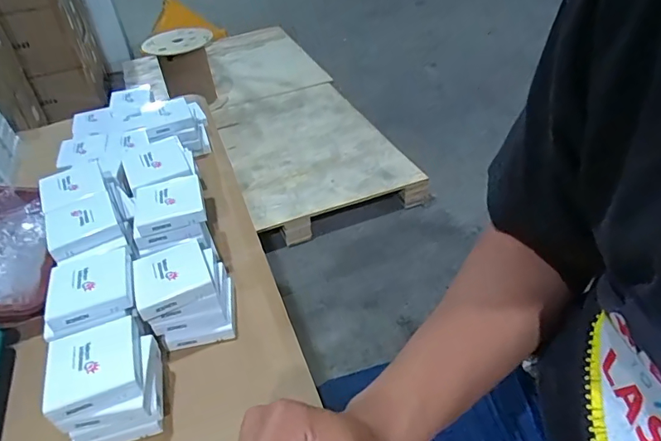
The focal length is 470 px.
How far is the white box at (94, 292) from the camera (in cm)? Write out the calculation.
Edge pixels: (45, 304), (132, 281)
Real size ~ 10.2 cm
Size in the image = sqrt((132 - 45)**2 + (304 - 281)**2) = 90 px
Depth = focal length * real size / size in the image = 470 * 10.2 / 90 = 53.3 cm
